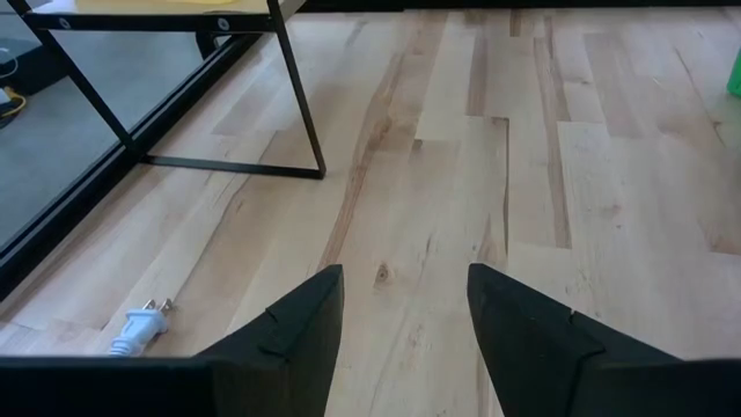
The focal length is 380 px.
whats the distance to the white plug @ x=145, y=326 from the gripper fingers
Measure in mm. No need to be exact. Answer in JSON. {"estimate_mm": 204}
